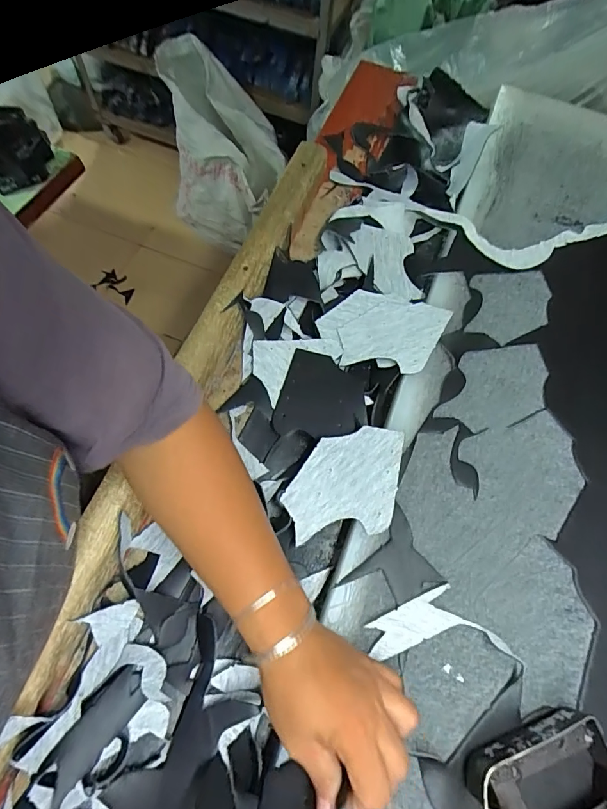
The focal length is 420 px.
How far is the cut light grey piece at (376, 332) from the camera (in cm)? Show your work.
Opposite edges: (316, 320), (437, 344)
Physical size: about 14.6 cm
Apparent size = sqrt((437 - 316)^2 + (344 - 320)^2) = 123 px
Distance = focal length * physical size / apparent size = 420 * 14.6 / 123 = 49.9 cm
